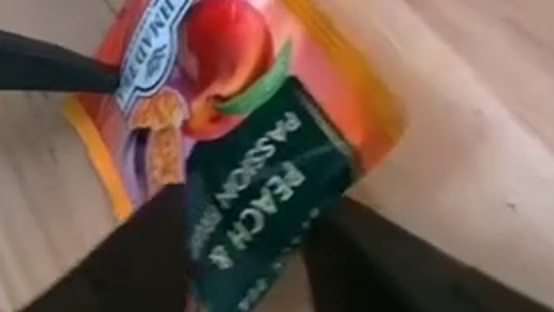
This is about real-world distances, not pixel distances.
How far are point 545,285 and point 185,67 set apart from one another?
74 millimetres

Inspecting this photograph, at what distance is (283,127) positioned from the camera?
0.115m

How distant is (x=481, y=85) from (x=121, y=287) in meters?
0.065

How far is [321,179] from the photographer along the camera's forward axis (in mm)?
110

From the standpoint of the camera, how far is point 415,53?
11.1 centimetres

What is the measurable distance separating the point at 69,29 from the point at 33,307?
10.8cm

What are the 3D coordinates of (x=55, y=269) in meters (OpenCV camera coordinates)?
(-0.055, 0.028, 0.157)

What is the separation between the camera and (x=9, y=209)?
0.169 metres

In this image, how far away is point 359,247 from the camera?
0.273ft

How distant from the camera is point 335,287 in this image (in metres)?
0.092

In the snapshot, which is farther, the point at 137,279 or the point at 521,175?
the point at 521,175

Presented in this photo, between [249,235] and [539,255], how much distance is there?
4.5 centimetres

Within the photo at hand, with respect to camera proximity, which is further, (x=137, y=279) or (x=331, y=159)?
(x=331, y=159)

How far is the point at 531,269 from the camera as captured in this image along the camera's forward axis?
0.101 metres

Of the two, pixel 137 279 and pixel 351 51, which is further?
pixel 351 51

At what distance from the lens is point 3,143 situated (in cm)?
17.2

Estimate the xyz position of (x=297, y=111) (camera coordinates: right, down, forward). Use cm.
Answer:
(0.3, -0.8, 11.4)

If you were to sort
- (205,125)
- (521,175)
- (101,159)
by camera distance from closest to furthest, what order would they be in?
(521,175), (205,125), (101,159)

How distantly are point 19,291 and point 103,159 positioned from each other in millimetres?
47

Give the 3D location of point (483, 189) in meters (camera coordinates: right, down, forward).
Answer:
(0.031, 0.005, 0.105)

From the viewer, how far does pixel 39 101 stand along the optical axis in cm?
16.3

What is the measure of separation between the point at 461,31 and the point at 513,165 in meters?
0.022

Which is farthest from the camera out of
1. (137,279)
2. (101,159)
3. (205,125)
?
(101,159)
